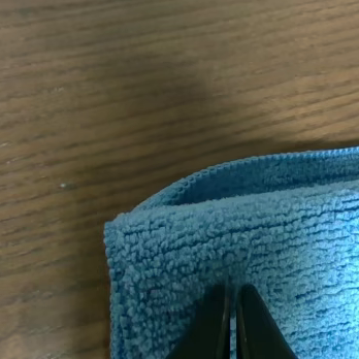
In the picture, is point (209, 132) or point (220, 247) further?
point (209, 132)

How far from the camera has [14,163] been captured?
0.466ft

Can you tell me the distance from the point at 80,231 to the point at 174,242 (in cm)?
4.9

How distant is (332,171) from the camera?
0.438ft

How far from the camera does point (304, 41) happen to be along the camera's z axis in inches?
6.12

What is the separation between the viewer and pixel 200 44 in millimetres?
154

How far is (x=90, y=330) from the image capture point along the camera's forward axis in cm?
13.0

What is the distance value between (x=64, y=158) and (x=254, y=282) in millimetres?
89

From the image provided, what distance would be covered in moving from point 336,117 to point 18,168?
0.14m

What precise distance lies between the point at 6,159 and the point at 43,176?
0.01 metres

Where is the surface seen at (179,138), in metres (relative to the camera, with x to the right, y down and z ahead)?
(0.000, -0.017, 0.145)

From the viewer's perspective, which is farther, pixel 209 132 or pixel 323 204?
pixel 209 132

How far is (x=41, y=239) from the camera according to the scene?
137 mm

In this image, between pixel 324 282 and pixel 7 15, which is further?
pixel 7 15

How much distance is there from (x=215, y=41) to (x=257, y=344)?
0.438 ft

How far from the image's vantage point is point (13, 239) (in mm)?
136

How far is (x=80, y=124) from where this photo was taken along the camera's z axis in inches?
5.73

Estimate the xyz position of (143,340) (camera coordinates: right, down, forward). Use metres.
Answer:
(-0.010, 0.048, 0.102)

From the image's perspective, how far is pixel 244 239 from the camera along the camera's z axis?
105 millimetres

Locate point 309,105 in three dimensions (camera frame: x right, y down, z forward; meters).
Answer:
(0.060, -0.034, 0.149)

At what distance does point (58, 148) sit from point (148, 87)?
4.5 cm
